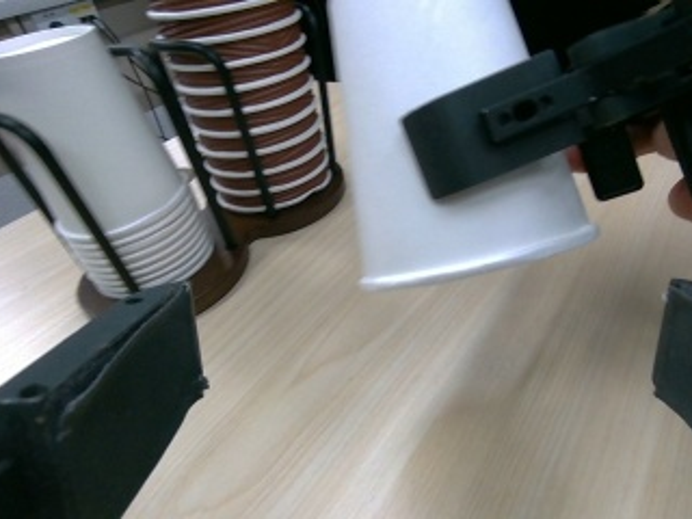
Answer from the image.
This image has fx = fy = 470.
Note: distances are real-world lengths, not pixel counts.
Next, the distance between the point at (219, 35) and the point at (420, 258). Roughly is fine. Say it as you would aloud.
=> twenty-one centimetres
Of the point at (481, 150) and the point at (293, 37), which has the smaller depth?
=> the point at (481, 150)
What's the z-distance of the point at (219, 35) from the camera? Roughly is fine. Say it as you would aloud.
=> twenty-seven centimetres
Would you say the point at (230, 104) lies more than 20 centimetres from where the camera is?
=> yes
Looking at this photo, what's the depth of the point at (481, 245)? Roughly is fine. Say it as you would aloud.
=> twelve centimetres
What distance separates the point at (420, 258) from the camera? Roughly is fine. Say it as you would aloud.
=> twelve centimetres
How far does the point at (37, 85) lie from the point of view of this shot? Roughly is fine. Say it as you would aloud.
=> twenty-two centimetres
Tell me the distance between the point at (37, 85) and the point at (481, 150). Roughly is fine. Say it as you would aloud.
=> twenty-one centimetres
